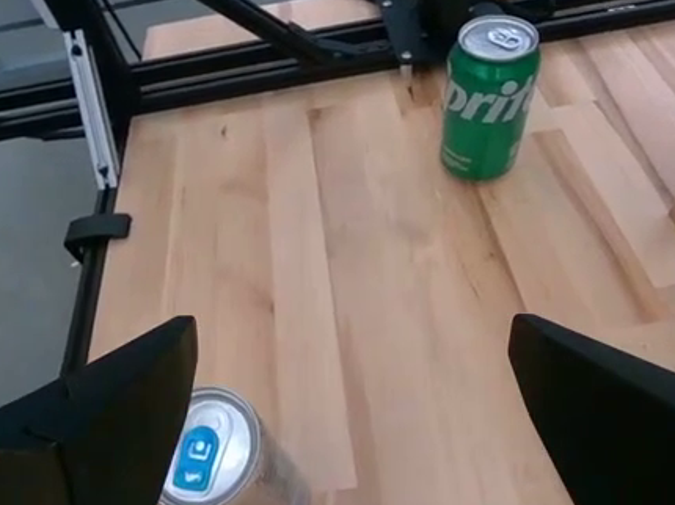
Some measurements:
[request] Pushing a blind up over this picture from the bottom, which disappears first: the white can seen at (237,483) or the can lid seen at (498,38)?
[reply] the white can
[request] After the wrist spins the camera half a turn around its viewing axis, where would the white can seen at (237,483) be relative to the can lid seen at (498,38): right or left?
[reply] right
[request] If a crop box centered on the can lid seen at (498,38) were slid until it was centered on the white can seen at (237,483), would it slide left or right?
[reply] left
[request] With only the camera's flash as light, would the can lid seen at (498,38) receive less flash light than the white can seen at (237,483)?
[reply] yes
